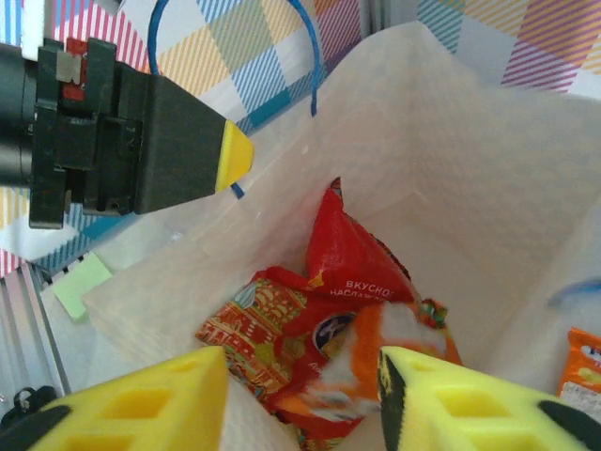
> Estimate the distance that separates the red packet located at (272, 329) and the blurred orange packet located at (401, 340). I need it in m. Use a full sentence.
The red packet located at (272, 329) and the blurred orange packet located at (401, 340) are 0.114 m apart.
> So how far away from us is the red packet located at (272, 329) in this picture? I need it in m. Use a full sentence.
Relative to the camera, the red packet located at (272, 329) sits at a depth of 0.332 m.
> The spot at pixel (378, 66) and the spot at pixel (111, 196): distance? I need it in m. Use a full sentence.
The distance separating the spot at pixel (378, 66) and the spot at pixel (111, 196) is roughly 0.200 m.
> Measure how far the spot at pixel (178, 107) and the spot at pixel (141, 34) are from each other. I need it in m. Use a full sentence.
The spot at pixel (178, 107) and the spot at pixel (141, 34) sit about 0.396 m from each other.
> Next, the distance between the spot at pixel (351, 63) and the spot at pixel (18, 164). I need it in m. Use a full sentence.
Measured in 3D, the distance from the spot at pixel (351, 63) to the spot at pixel (18, 164) is 0.205 m.
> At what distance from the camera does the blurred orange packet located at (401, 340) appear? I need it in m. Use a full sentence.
Measured from the camera, the blurred orange packet located at (401, 340) is 0.322 m away.
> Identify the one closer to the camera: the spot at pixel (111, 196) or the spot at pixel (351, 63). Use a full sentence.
Of the spot at pixel (111, 196) and the spot at pixel (351, 63), the camera is closer to the spot at pixel (111, 196).
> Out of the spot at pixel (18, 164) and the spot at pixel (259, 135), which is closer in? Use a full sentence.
The nearer to the camera, of the spot at pixel (18, 164) and the spot at pixel (259, 135), is the spot at pixel (18, 164).
